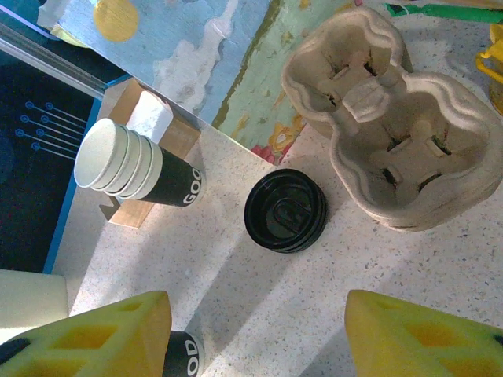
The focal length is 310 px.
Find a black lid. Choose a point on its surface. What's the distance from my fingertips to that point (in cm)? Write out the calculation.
Where the fingertips would meet: pixel (257, 305), depth ≈ 9.3 cm
Black lid: pixel (285, 210), depth ≈ 34.2 cm
Forward = object depth - fingertip depth = 34.2 - 9.3 = 24.9 cm
Right of the fingertips ≈ 3.5 cm
Down from the fingertips ≈ -1.4 cm
Distance = sqrt(forward^2 + right^2 + down^2) = sqrt(24.9^2 + 3.5^2 + (-1.4)^2) = 25.2 cm
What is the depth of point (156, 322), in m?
0.081
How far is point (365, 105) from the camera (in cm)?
25.6
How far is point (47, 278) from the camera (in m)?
0.626
